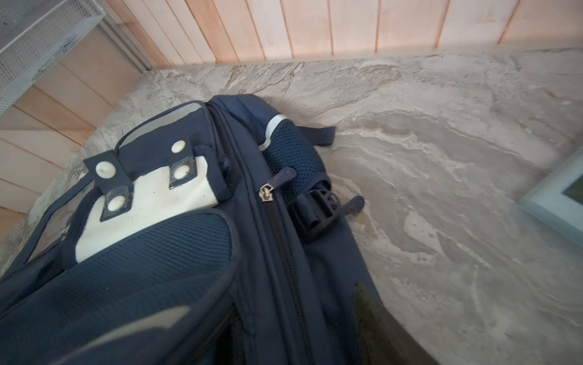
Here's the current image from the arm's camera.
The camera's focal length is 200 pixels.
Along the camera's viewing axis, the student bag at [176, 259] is 0.13 m out.
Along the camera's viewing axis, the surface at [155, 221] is 0.15 m out.
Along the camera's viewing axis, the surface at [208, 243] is 0.13 m out.
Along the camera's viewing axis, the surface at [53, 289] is 0.14 m out.
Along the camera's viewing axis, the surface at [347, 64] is 0.30 m out.
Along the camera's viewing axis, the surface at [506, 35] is 0.25 m out.
